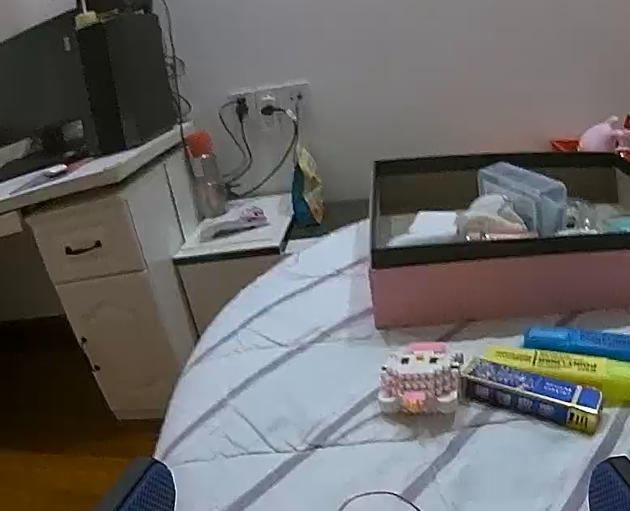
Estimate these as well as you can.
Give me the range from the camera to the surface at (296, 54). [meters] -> 1.416
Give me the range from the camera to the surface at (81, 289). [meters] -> 1.185
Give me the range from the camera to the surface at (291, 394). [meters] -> 0.287
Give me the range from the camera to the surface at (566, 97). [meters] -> 1.354
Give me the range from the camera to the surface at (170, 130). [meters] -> 1.415
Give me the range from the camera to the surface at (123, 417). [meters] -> 1.370
